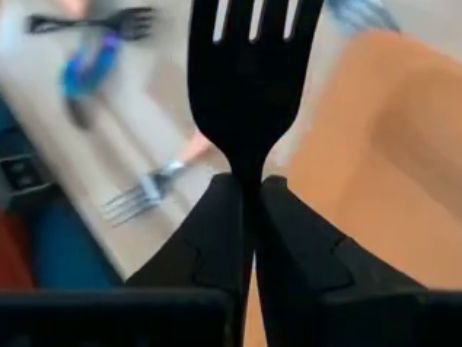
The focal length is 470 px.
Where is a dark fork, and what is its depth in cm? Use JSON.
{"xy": [245, 70], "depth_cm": 10.1}
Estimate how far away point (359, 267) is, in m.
0.064
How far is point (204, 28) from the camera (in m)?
0.099
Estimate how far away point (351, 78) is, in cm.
26.3
